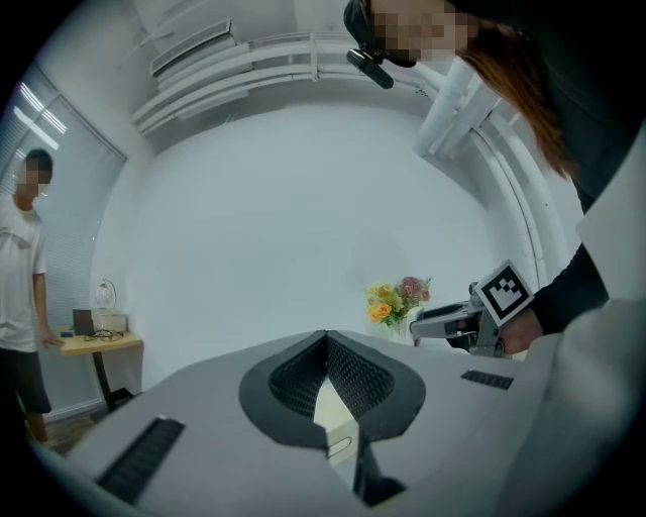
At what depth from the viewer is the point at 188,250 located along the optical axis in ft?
2.45

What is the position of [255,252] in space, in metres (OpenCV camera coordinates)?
(-0.343, -0.020, 0.736)

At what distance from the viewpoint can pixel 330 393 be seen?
38.1 cm

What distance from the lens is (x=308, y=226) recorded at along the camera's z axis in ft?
2.51

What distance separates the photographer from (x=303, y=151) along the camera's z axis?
89.7 cm

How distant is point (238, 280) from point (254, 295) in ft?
0.39

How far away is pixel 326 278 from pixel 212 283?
0.60 m

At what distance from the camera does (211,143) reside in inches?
38.52

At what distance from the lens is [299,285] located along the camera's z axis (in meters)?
0.70

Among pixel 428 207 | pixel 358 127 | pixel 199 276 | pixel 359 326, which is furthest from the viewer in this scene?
pixel 358 127

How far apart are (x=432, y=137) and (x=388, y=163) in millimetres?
394

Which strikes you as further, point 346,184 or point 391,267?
point 346,184

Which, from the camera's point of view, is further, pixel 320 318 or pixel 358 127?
pixel 358 127

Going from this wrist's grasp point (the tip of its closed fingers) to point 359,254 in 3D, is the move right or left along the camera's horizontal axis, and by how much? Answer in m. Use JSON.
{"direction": "right", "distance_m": 0.168}

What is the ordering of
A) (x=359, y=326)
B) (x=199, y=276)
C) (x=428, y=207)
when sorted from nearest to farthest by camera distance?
(x=359, y=326)
(x=199, y=276)
(x=428, y=207)

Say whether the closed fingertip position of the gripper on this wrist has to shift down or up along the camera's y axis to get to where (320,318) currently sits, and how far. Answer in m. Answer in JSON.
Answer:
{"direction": "down", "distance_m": 0.226}

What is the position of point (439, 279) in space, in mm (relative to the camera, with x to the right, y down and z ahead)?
(616, 119, 693)

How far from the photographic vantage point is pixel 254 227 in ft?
2.52

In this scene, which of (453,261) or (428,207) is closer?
(453,261)

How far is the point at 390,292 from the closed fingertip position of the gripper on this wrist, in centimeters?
40.3

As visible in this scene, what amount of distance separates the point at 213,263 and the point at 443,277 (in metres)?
1.25

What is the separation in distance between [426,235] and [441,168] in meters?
0.65

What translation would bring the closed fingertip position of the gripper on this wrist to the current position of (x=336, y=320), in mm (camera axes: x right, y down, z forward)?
(51, 235, 547)

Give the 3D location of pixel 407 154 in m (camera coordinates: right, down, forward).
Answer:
(0.604, -0.736, 0.899)

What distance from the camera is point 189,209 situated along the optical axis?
0.81m

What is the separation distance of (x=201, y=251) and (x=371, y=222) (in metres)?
0.97

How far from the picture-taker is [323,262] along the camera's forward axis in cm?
72.1
